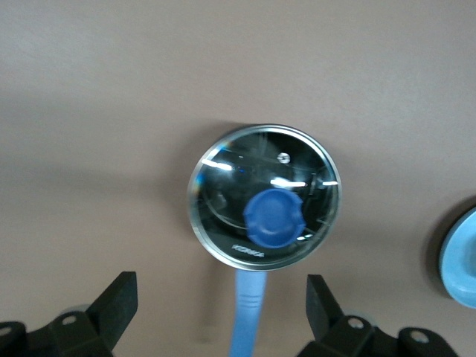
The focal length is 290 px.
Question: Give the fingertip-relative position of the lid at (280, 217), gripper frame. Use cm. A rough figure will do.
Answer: To get to the lid at (280, 217): 5 cm right, 2 cm up and 12 cm forward.

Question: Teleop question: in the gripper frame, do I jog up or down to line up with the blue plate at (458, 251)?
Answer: In gripper coordinates, the vertical direction toward the blue plate at (458, 251) is down.

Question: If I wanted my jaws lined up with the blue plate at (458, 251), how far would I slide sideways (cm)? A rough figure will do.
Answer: Just about 35 cm right.

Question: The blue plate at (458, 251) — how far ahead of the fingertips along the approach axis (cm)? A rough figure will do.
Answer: 28 cm in the pointing direction.

